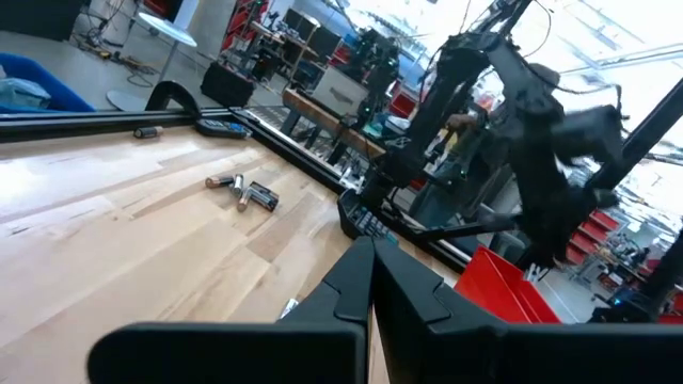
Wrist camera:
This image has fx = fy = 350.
[request] Could you estimate how far the small dark battery @ (x=238, y=186) is from the fingertips of the gripper? Reply in plain English.
[reply] I estimate 443 mm.
